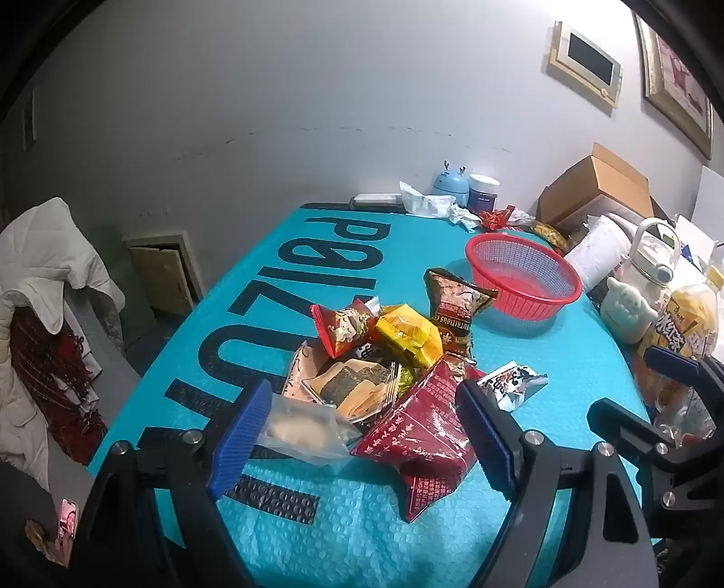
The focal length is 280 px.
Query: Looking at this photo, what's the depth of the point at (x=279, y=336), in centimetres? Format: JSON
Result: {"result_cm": 30.0}
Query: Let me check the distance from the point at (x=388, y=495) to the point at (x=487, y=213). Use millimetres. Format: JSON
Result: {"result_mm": 572}
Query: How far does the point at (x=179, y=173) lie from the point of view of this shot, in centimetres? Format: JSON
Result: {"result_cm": 64.8}
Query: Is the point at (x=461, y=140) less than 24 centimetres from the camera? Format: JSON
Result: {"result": false}
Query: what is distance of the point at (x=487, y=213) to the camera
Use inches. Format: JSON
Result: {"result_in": 21.5}
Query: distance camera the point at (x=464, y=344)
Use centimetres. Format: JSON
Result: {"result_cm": 26.0}
